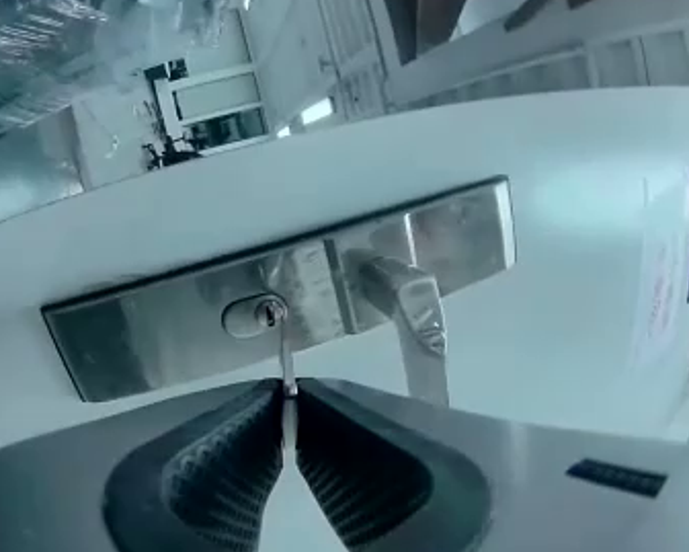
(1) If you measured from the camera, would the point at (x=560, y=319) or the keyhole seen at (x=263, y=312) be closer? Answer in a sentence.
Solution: Of the two, the point at (x=560, y=319) and the keyhole seen at (x=263, y=312), the one nearest the camera is the keyhole seen at (x=263, y=312).
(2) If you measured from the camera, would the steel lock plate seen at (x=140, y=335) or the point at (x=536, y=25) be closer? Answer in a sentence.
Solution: Of the two, the steel lock plate seen at (x=140, y=335) and the point at (x=536, y=25), the one nearest the camera is the steel lock plate seen at (x=140, y=335).
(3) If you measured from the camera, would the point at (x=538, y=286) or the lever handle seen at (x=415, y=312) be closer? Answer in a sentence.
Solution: Of the two, the point at (x=538, y=286) and the lever handle seen at (x=415, y=312), the one nearest the camera is the lever handle seen at (x=415, y=312).
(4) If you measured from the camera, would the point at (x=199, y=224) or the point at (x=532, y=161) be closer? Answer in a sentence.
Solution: Of the two, the point at (x=199, y=224) and the point at (x=532, y=161), the one nearest the camera is the point at (x=199, y=224).
